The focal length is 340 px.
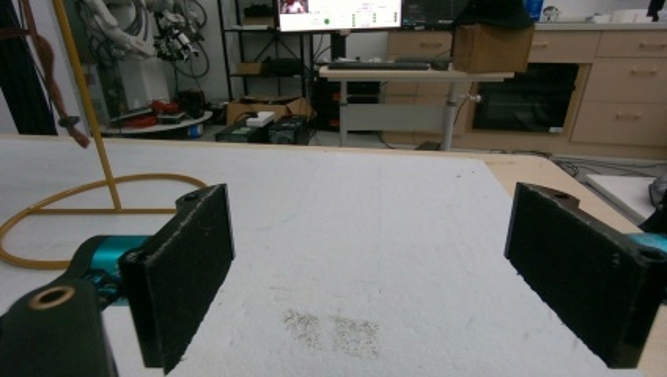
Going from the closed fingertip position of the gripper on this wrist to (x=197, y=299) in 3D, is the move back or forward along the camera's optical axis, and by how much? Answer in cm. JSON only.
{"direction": "back", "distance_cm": 3.6}

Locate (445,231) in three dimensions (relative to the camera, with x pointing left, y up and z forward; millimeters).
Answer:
(-95, -37, 287)

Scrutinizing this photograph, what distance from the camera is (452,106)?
1.816 meters

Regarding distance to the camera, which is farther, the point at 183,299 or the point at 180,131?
the point at 180,131

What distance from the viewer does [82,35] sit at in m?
2.385

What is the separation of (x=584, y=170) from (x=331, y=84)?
196.1cm

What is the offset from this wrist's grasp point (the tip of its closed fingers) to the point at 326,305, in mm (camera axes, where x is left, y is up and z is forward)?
(13, -66, 97)

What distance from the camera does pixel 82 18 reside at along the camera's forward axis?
229.5cm

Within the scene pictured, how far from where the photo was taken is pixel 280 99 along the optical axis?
9.265 feet

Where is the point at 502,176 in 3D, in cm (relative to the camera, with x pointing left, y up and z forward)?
(-21.0, 1.4, 42.3)

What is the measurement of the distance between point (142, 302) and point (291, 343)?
5.46 inches

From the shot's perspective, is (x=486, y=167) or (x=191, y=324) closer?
(x=191, y=324)

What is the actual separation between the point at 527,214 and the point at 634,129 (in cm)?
302.8

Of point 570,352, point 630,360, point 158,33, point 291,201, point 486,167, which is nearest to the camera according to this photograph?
point 630,360

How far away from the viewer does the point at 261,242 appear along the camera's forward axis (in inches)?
10.80

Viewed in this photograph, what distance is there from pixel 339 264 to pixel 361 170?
190mm

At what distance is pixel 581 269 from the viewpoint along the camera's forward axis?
74mm

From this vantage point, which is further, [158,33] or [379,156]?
[158,33]

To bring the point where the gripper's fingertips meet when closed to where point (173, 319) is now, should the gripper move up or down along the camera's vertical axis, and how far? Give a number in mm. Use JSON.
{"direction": "down", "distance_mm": 19}

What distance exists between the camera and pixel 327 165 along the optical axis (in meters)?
0.433

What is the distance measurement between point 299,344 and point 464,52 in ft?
4.854

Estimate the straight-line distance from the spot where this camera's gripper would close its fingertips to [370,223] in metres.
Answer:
0.192

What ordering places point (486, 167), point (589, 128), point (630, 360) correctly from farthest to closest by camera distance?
point (589, 128), point (486, 167), point (630, 360)

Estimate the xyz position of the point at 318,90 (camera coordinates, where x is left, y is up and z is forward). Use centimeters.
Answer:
(12.4, 83.8, 293.2)

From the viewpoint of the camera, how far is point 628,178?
6.577ft

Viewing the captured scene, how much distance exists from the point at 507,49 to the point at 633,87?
5.101 ft

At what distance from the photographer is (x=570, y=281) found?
0.254 ft
